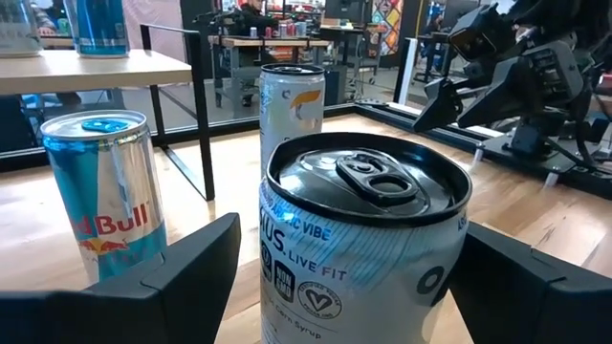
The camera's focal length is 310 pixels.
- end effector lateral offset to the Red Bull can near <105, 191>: Left by 0.123 meters.
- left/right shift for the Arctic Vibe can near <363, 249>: Right by 0.002 meters.
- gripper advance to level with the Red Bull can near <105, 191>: 0.061 meters.
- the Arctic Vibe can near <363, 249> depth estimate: 0.067 meters.
